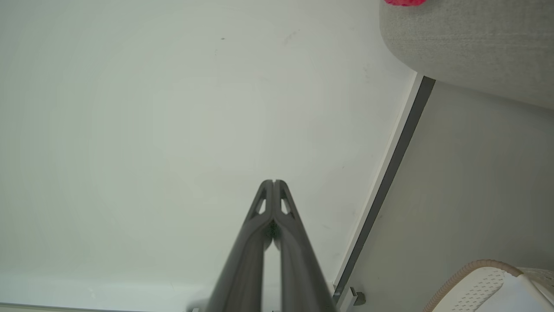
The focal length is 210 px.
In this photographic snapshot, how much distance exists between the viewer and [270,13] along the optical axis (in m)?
0.485

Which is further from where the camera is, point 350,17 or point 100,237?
point 100,237

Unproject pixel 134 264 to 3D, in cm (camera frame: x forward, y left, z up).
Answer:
(88.9, 60.2, -39.6)

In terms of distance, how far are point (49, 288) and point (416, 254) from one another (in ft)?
5.164

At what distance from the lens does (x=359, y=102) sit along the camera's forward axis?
0.606 meters

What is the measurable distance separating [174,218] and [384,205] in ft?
2.599

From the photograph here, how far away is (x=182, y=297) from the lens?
40.61 inches

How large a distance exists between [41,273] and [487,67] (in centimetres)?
153.2

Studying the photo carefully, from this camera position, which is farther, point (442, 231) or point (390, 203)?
point (390, 203)

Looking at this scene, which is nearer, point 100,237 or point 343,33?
point 343,33

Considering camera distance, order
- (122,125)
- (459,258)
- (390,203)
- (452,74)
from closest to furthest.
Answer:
(452,74) → (459,258) → (122,125) → (390,203)

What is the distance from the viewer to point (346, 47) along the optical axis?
53.3cm

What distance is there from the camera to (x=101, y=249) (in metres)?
0.835

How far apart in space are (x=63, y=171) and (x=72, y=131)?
0.160 m

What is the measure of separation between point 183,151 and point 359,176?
58.8cm

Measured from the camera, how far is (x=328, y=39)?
52.0 cm

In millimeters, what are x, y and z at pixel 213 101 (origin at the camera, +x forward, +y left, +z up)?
(578, 169, 198)

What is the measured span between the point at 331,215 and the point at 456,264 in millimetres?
400

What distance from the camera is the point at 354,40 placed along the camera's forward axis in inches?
20.67

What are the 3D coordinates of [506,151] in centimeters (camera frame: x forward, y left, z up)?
(40.3, -47.5, 4.4)

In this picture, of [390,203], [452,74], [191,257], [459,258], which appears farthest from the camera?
[191,257]

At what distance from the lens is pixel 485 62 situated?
0.178m

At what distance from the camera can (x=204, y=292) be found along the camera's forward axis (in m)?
1.013
